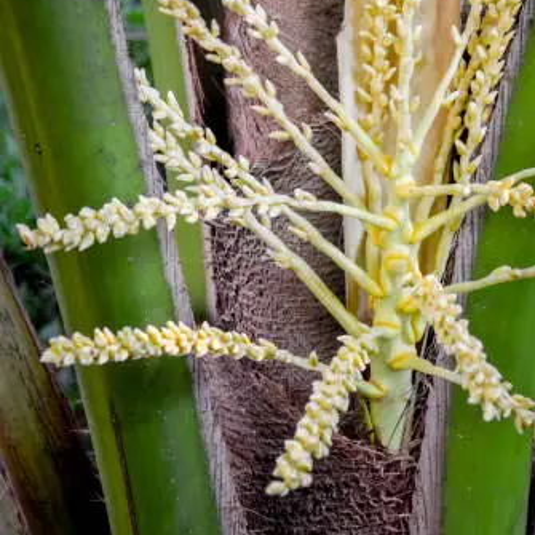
Find the depth of the flower cluster at (165, 347).
[A] 51.2 cm
[B] 25.0 cm
[C] 104.8 cm
[D] 214.4 cm
Answer: C
